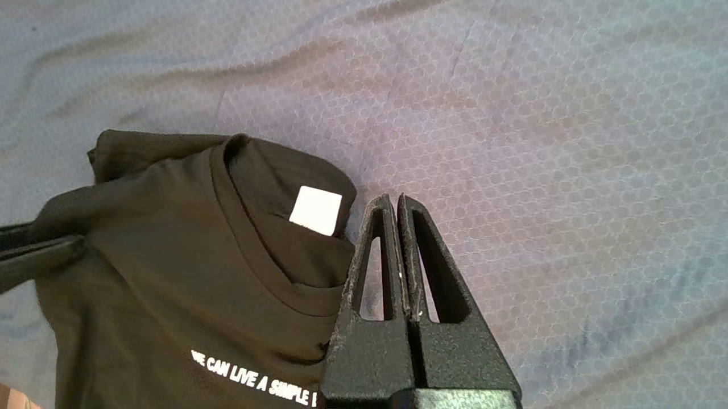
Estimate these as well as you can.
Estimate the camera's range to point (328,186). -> 23.6 cm
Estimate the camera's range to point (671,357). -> 19.9 cm
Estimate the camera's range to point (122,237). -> 25.5 cm
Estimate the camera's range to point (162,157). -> 27.3 cm
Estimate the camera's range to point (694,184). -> 19.9 cm
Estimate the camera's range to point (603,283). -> 21.1 cm
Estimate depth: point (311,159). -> 24.5 cm
